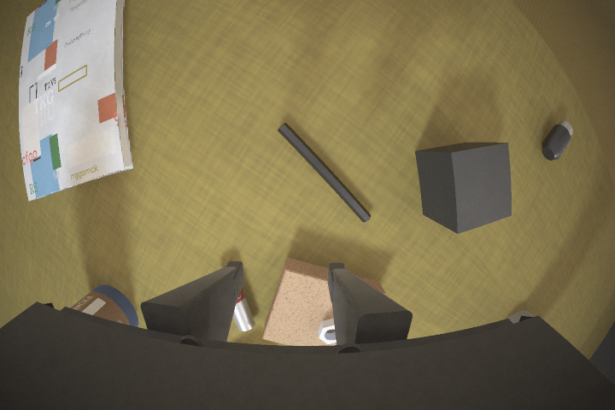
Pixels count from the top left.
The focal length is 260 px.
> By how much, and which way, is the driver bit near (324, 172) off to the side of the gripper? [centimetres] A rough figure will do. Say it as you would aloud.
Two centimetres right.
> I need the offset from my fingertips to the book near (73, 95) along my own left/right, up/down and forward/back axes. [centimetres] A rough figure will do. Say it as you would aloud.
Eighteen centimetres left, eleven centimetres up, five centimetres forward.
> how far ahead along the gripper direction is the box near (301, 305)
[centimetres] A rough figure will do. Say it as you would aloud.
Five centimetres.
> Which way must you shift to be aligned with the nut near (327, 336): left or right?
Right.
